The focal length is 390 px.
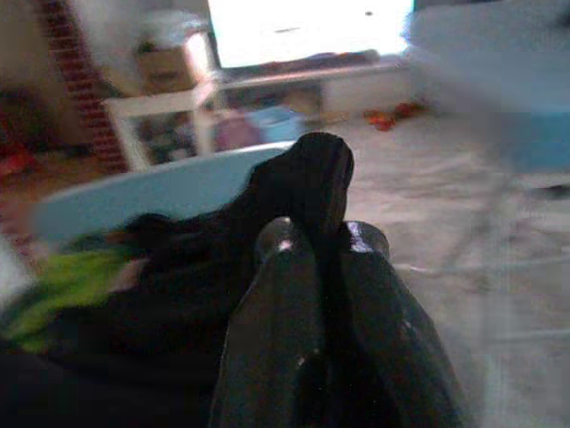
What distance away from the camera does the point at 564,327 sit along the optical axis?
95.0cm

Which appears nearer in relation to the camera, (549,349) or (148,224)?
(148,224)

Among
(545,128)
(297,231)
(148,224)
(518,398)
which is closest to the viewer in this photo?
(297,231)

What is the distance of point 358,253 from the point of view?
2.97 inches

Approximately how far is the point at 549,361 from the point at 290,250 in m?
1.079

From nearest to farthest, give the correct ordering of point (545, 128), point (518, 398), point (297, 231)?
point (297, 231) → point (545, 128) → point (518, 398)

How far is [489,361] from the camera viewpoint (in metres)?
0.791

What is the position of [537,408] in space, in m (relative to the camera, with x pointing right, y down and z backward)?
(0.547, 0.421, -0.812)

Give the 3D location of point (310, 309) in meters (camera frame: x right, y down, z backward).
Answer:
(0.004, 0.016, -0.062)

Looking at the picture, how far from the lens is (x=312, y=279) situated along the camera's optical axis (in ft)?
0.224

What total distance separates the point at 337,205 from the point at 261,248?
22 millimetres

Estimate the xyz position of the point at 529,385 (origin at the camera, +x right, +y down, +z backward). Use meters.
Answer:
(0.553, 0.388, -0.848)

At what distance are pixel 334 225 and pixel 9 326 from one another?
17.55 inches

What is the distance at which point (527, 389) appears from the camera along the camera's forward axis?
2.765ft

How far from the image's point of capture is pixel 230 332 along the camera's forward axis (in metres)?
0.065

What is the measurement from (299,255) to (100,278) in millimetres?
404

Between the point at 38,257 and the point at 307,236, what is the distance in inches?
20.93

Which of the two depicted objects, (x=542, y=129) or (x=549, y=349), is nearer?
(x=542, y=129)

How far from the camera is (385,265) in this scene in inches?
2.89

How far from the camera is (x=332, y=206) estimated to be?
90 millimetres

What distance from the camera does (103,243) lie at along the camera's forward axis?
45.3 centimetres

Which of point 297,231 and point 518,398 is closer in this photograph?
point 297,231
